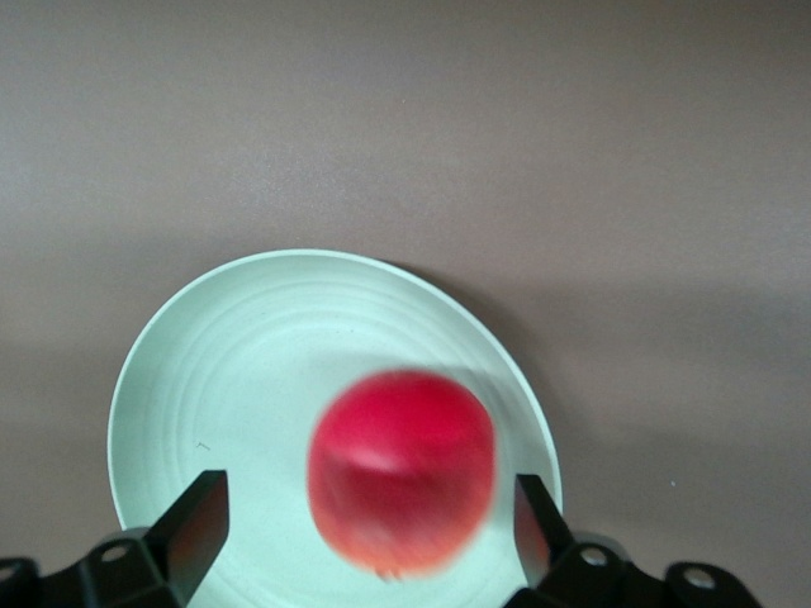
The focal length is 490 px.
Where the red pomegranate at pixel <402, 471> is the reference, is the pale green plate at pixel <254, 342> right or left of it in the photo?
left
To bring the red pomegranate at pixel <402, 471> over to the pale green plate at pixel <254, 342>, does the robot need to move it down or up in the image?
up
